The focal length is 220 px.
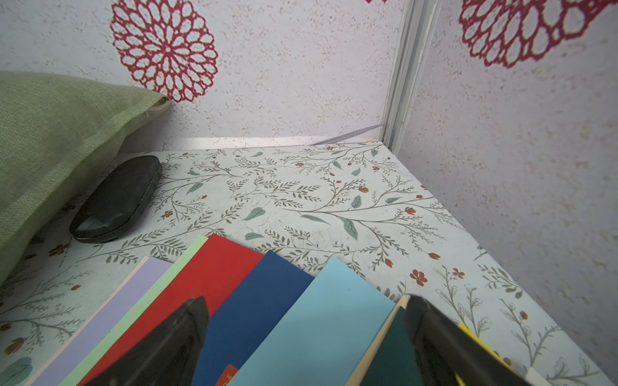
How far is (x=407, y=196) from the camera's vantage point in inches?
13.55

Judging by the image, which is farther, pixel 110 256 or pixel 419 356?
pixel 110 256

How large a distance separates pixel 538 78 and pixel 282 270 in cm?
35.6

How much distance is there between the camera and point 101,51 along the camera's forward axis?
14.91 inches

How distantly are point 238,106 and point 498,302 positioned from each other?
0.49m

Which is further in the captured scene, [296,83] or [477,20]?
[296,83]

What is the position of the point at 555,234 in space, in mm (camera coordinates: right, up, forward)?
(274, -47, 236)

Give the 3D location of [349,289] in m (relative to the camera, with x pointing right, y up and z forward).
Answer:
(0.043, -0.092, 0.213)

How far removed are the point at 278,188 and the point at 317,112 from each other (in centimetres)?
22.5

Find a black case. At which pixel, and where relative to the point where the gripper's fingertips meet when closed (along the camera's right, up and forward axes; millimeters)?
[116,200], offset (-228, 38, 163)

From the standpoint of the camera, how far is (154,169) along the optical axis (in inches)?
13.04

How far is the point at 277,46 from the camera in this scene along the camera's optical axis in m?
0.41

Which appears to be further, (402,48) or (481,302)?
(402,48)

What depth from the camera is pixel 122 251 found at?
246 millimetres

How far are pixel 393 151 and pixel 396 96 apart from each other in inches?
4.64

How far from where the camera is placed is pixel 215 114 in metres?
0.46

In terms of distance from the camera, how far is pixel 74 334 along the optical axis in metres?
0.18

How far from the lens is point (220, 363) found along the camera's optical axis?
0.550 feet
